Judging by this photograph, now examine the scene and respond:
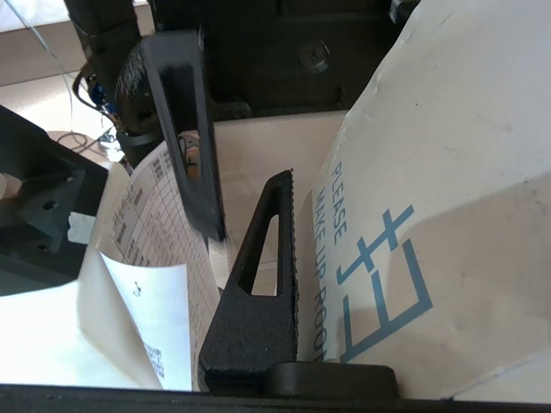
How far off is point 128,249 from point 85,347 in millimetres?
71

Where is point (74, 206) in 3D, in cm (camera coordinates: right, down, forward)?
(-11.8, 0.0, 21.3)

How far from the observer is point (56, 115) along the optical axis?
179.6 cm

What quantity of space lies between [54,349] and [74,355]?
0.011 metres

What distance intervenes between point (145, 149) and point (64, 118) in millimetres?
1537

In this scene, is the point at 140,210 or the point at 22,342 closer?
the point at 22,342

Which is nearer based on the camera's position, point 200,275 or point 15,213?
point 15,213

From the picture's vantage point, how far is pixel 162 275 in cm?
20.0

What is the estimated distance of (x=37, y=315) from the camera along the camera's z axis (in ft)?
0.618

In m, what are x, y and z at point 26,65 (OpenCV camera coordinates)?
(-1.405, -0.793, 2.045)

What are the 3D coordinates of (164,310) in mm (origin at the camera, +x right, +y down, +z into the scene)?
(-64, 60, 211)

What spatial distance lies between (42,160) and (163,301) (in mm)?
115

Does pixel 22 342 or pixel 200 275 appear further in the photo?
pixel 200 275

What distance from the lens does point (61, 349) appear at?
19.5 centimetres

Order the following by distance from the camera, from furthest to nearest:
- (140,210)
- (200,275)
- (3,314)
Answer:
(200,275), (140,210), (3,314)

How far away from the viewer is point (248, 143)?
0.775 metres

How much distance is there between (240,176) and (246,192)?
0.173 ft

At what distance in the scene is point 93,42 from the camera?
15.04 inches

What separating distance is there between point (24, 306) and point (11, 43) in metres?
2.393

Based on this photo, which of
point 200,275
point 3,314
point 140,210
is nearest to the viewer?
point 3,314

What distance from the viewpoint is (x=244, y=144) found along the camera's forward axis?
2.558 ft

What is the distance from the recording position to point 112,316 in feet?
0.706

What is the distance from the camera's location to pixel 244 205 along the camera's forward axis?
2.962ft
